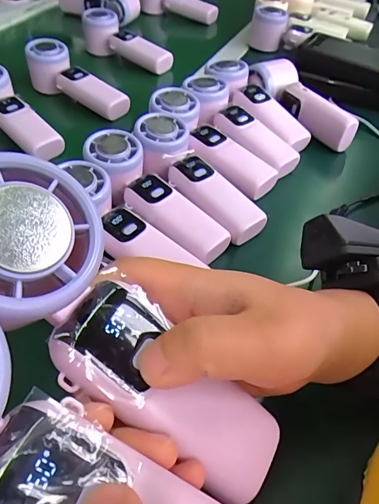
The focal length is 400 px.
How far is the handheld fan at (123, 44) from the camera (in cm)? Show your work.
Edge pixels: (82, 26), (172, 53)
Actual size ≈ 15.4 cm
Apparent size = √((172 - 82)² + (53 - 26)²) = 94 px
Distance = focal length · actual size / apparent size = 400 · 15.4 / 94 = 65.5 cm
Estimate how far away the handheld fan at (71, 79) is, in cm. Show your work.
Edge pixels: (27, 42), (118, 119)
Actual size ≈ 16.3 cm
Apparent size = √((118 - 27)² + (119 - 42)²) = 119 px
Distance = focal length · actual size / apparent size = 400 · 16.3 / 119 = 54.8 cm
